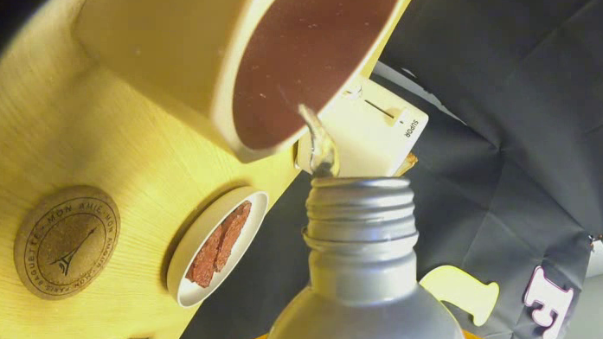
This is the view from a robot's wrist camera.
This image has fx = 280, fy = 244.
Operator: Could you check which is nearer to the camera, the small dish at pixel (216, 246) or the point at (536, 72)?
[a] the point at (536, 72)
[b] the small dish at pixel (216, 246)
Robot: [b] the small dish at pixel (216, 246)
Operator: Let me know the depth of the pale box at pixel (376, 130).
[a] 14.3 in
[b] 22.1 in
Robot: [a] 14.3 in
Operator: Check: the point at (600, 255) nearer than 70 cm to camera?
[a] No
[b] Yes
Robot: [a] No
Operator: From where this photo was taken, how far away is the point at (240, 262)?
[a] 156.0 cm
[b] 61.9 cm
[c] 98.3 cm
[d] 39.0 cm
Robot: [b] 61.9 cm
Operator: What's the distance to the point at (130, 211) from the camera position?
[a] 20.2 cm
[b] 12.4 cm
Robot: [a] 20.2 cm
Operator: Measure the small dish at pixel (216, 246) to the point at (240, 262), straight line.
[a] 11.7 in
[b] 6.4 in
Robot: [a] 11.7 in
